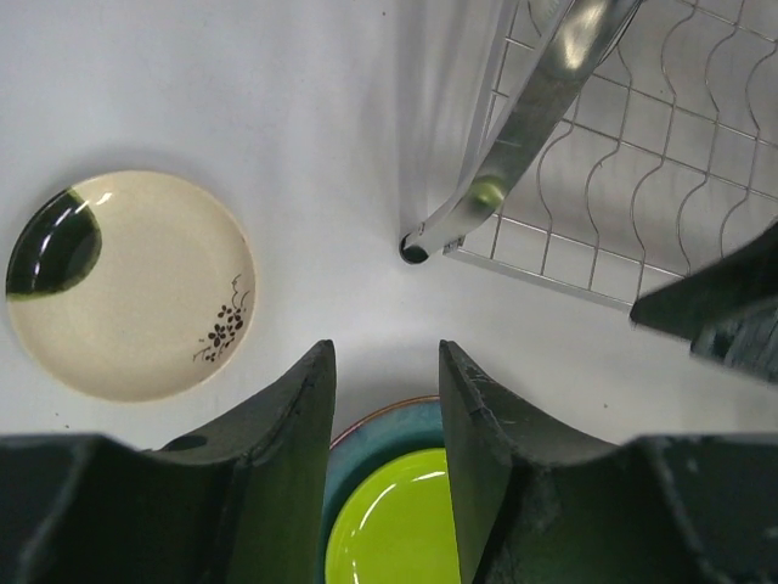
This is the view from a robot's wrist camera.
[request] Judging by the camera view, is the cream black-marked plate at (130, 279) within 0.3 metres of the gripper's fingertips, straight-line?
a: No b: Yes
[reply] b
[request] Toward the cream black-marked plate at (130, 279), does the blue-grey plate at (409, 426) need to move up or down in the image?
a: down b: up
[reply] b
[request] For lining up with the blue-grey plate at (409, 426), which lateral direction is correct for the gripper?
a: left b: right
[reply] b
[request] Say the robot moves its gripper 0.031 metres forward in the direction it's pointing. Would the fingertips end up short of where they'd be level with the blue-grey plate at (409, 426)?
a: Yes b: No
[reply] a
